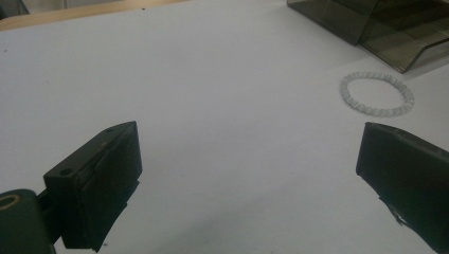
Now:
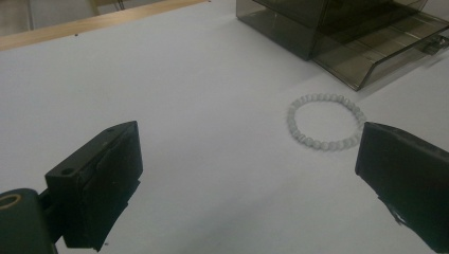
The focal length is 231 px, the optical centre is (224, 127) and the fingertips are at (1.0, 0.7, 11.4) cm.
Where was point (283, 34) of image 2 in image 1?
[333, 20]
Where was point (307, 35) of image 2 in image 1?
[359, 21]
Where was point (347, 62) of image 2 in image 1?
[394, 49]
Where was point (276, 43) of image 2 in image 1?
[326, 29]
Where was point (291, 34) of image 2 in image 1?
[342, 20]
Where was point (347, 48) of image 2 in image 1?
[400, 34]
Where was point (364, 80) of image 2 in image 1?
[410, 65]
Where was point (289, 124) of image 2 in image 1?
[342, 93]
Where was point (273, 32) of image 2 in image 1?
[324, 18]
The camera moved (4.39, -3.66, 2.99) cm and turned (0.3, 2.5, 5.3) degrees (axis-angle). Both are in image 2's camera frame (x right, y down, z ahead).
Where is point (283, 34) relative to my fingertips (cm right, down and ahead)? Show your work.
Match in image 1: (333, 20)
Lens distortion: small
Without the rotation = (333, 20) rotated by (-0.3, -2.5, -5.3) degrees = (311, 14)
Disparity in x = 311 − 283 = 28 px
Pixels from centre = 311 − 224 = 87 px
Depth = (focal length × move right − pixels from centre × move ahead) ÷ disparity = (231 × 4.39 − 87 × 2.99) ÷ 28 = (1014.09 − 260.13) ÷ 28 = 753.96 ÷ 28 = 26.9 cm
Right of the camera = (x − centre x) × depth ÷ focal length = (283 − 224) × 26.9 ÷ 231 = 6.9 cm
Down from the camera = (y − centre y) × depth ÷ focal length = (34 − 127) × 26.9 ÷ 231 = -10.8 cm
Offset = (right, down, depth) − fingertips = (6.9, -10.8, 26.9) − (1.0, 0.7, 11.4) = (5.9, -11.5, 15.5) cm
Would closing now pinch that exact spot? no
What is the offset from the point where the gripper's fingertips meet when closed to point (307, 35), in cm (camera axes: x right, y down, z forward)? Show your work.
Match in image 1: (359, 21)
Lens distortion: small
Without the rotation = (359, 21) rotated by (-0.3, -2.5, -5.3) degrees = (336, 14)
Disparity in x = 336 − 307 = 29 px
Pixels from centre = 336 − 224 = 112 px
Depth = (focal length × move right − pixels from centre × move ahead) ÷ disparity = (231 × 4.39 − 112 × 2.99) ÷ 29 = (1014.09 − 334.88) ÷ 29 = 679.21 ÷ 29 = 23.4 cm
Right of the camera = (x − centre x) × depth ÷ focal length = (307 − 224) × 23.4 ÷ 231 = 8.4 cm
Down from the camera = (y − centre y) × depth ÷ focal length = (35 − 127) × 23.4 ÷ 231 = -9.3 cm
Offset = (right, down, depth) − fingertips = (8.4, -9.3, 23.4) − (1.0, 0.7, 11.4) = (7.4, -10.0, 12.0) cm
Would closing now pinch that exact spot? no
